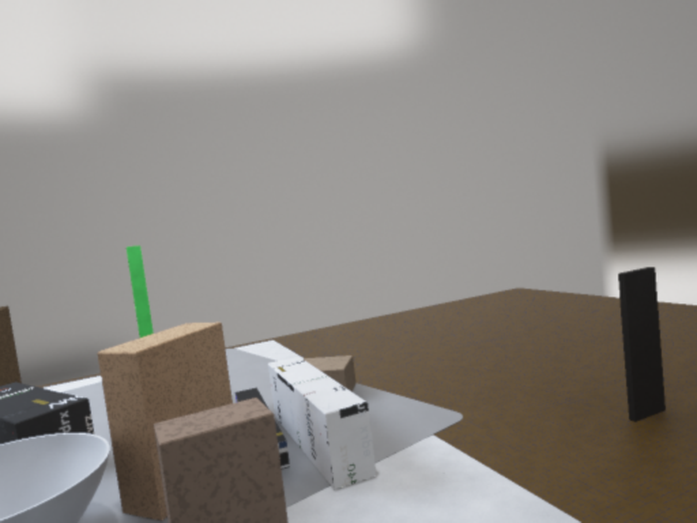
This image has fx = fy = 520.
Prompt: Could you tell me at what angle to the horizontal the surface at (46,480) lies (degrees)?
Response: 54

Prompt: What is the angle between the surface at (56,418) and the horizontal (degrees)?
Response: 89

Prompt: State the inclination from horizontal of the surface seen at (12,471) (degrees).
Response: 59

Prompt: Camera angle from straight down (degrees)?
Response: 86

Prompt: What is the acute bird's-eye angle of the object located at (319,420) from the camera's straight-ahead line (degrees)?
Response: 22

